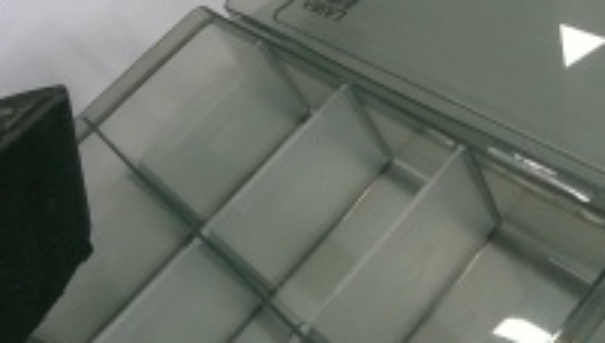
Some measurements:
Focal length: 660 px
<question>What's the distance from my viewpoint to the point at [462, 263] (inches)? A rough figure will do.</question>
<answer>8in</answer>
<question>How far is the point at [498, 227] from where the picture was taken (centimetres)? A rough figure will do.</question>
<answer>20cm</answer>
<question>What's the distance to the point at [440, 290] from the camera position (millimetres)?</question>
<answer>192mm</answer>
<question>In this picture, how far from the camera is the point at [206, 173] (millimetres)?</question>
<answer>244mm</answer>
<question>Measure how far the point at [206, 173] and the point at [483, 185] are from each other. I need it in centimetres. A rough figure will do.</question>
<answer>11cm</answer>
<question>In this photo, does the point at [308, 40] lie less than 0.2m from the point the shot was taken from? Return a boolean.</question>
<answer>false</answer>
